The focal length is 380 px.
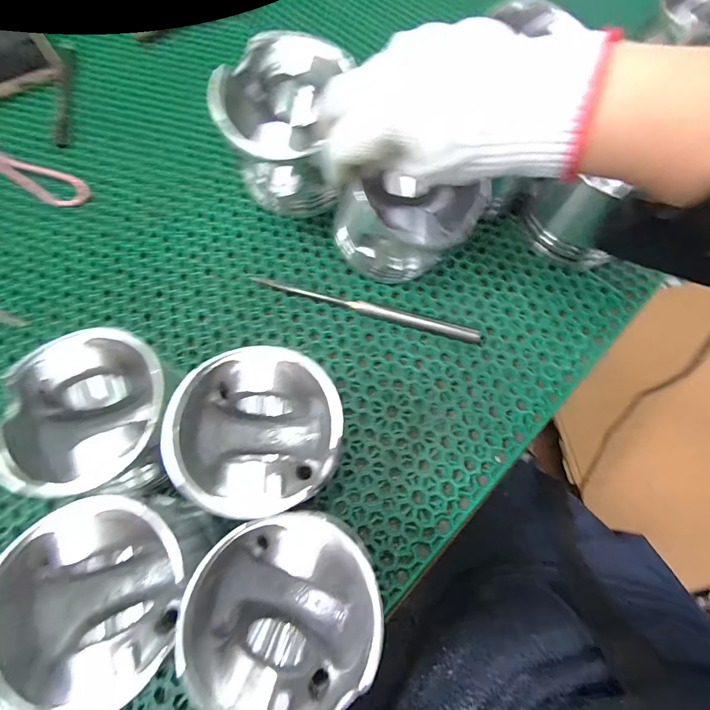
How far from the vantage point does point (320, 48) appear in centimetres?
24.5

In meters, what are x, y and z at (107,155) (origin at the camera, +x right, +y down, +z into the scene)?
(-0.233, -0.188, 0.358)

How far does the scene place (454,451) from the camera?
10.50 inches

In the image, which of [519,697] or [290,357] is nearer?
[290,357]

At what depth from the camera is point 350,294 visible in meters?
0.31

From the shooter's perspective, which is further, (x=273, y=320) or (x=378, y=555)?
(x=273, y=320)

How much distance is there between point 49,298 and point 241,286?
0.16m

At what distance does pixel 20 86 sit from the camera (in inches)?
15.03

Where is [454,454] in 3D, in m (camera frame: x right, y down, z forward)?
(0.069, 0.070, 0.266)

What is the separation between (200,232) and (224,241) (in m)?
0.02

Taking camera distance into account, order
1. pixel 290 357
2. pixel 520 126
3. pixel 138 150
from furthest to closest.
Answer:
pixel 138 150 → pixel 290 357 → pixel 520 126

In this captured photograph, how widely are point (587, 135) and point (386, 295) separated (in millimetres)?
167

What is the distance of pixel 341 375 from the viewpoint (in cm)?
28.3

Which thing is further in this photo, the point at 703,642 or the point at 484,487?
the point at 703,642

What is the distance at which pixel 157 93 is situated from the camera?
390mm

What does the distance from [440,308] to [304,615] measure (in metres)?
0.23

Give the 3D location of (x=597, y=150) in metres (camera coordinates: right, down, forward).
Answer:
(0.107, -0.090, 0.168)

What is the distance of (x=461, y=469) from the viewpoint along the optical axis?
262 mm

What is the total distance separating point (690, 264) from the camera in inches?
8.31

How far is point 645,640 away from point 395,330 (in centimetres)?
29.3

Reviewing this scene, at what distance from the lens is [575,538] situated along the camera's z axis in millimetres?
377

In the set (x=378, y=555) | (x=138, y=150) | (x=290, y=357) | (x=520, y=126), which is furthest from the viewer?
(x=138, y=150)

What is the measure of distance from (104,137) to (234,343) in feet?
0.85
